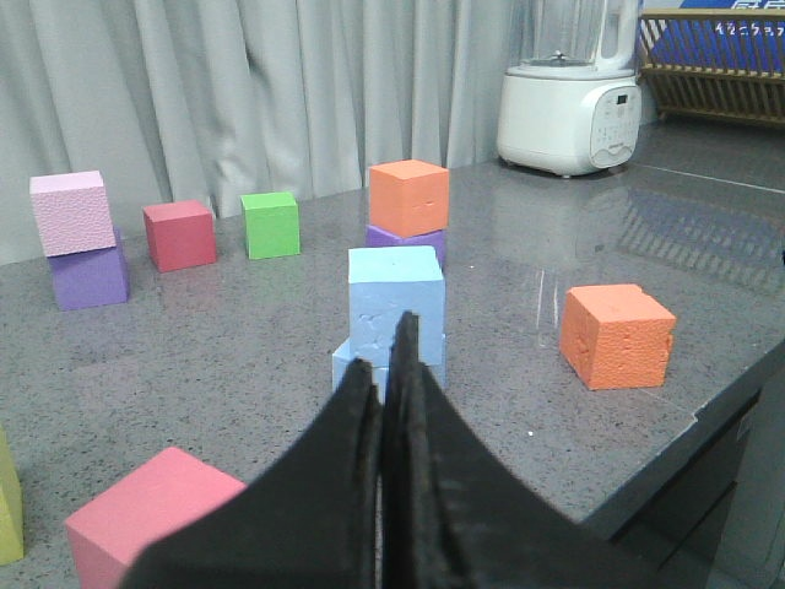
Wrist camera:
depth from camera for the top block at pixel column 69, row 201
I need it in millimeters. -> 544 mm
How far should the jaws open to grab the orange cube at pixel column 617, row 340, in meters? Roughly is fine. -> 0.09 m
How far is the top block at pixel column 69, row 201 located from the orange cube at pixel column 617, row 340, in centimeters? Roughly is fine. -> 48 cm
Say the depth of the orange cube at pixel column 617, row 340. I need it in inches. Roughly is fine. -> 18 in
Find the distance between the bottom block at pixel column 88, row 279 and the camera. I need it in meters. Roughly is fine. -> 0.58 m
